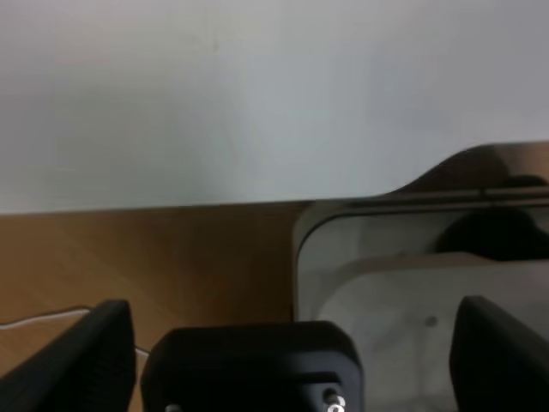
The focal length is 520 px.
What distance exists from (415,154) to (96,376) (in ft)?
0.638

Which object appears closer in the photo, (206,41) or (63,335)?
(63,335)

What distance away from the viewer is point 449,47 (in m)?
0.244

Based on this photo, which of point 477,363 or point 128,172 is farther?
point 128,172

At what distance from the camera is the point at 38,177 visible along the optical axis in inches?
9.93

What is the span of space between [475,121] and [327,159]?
74 millimetres

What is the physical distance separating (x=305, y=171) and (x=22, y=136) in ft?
0.443

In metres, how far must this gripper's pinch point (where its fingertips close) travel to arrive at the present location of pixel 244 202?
0.141

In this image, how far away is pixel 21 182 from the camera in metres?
0.252

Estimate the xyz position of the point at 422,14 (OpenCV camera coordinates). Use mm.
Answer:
(66, -89, 240)

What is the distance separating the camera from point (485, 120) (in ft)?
0.832

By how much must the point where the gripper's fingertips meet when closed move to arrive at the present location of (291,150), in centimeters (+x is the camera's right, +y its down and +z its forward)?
(0.2, -5.9, 13.0)

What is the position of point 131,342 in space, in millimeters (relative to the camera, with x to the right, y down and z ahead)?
(-35, 32, 124)

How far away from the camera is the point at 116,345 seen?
0.111 m

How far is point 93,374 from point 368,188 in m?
0.183

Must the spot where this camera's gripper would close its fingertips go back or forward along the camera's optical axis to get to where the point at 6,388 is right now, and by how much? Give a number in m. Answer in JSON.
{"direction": "back", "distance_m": 0.039}

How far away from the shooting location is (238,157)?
253 millimetres

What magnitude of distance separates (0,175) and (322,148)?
15.5 cm

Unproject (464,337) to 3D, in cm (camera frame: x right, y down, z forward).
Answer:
(4.1, 2.8, 11.5)

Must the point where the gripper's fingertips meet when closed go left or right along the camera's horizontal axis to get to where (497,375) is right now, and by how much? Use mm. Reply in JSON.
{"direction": "right", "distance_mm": 39}

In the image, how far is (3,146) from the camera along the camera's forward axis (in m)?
0.248

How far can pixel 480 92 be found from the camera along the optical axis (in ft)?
0.820

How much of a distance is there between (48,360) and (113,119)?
0.172 metres

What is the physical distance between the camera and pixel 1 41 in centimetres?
23.6
